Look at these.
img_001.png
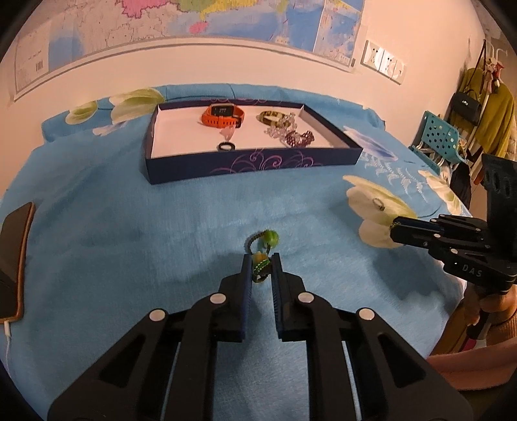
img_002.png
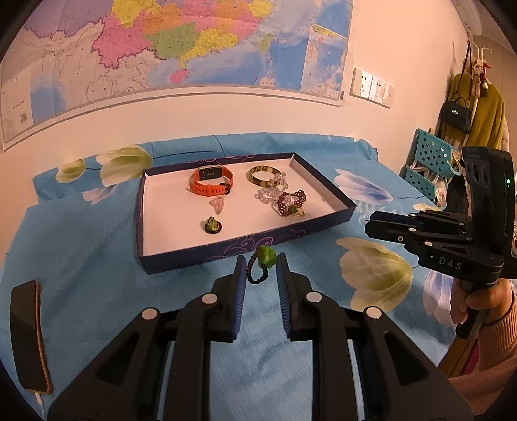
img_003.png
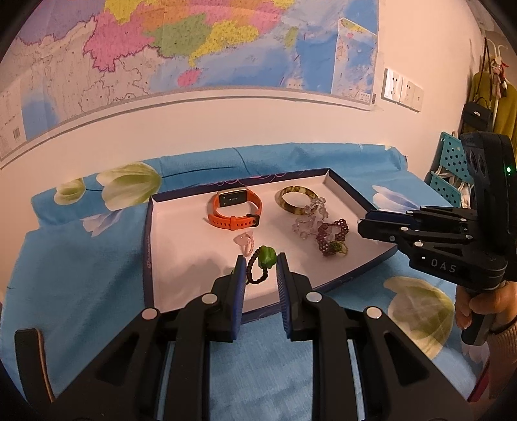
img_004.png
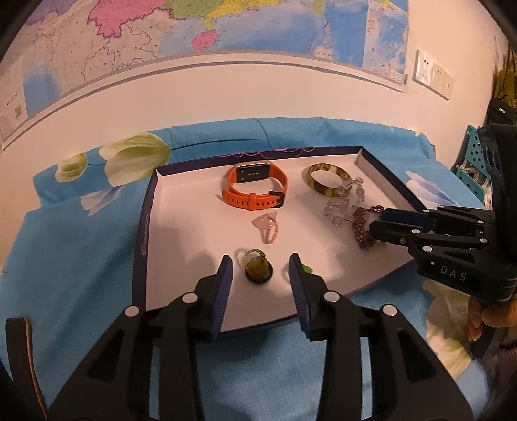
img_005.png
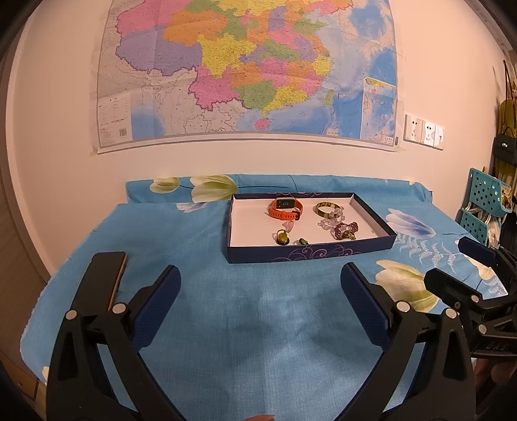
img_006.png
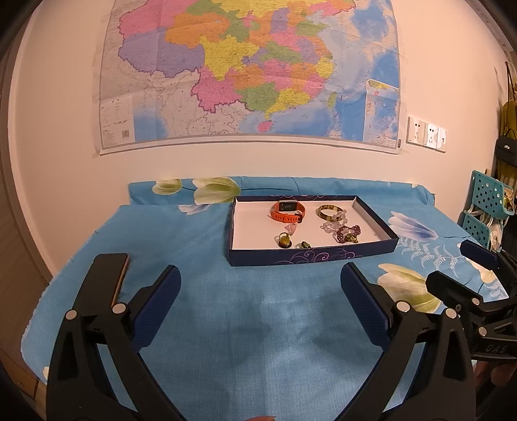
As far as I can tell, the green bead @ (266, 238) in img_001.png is 16 cm from the camera.
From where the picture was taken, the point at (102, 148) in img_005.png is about 44 cm away.
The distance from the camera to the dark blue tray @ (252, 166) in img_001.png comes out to 22 cm.
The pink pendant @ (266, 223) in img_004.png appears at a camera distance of 19 cm.
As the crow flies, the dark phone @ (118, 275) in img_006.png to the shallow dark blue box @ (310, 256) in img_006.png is 30 cm.
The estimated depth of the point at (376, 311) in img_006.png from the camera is 7 cm.
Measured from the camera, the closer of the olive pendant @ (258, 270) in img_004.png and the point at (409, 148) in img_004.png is the olive pendant @ (258, 270) in img_004.png.
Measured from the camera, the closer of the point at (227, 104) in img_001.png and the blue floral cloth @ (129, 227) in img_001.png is the blue floral cloth @ (129, 227) in img_001.png.
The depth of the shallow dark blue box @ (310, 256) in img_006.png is 29 cm.
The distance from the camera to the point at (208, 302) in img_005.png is 22 cm.
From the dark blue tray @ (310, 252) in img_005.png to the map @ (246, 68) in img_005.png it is 43 cm.
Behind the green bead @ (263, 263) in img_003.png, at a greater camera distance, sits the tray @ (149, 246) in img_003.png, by 7 cm.
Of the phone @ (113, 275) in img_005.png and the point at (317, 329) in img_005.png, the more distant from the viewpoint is the phone @ (113, 275) in img_005.png.
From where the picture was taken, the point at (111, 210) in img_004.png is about 19 cm away.
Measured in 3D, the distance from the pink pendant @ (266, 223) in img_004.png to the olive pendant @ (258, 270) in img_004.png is 6 cm.
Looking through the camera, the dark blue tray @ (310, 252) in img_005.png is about 29 cm away.
